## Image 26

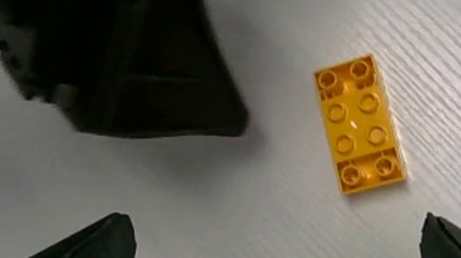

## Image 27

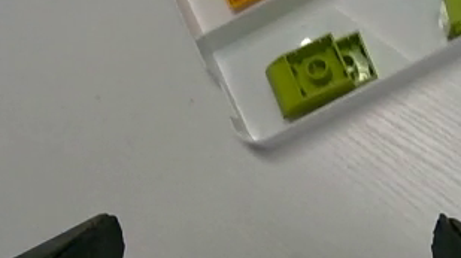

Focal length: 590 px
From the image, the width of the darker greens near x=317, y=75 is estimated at 0.039 m.
